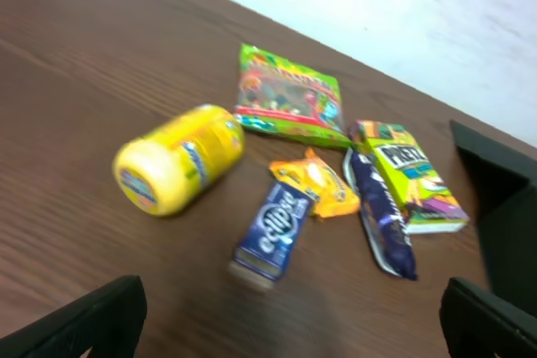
### If the blue packet at [382, 218] were pushed farther away from the gripper in the camera view, which side of the gripper would it end up on, right or left?
Right

### Rotating the image by a full turn, which half holds the blue packet at [382, 218], left or right?
Right

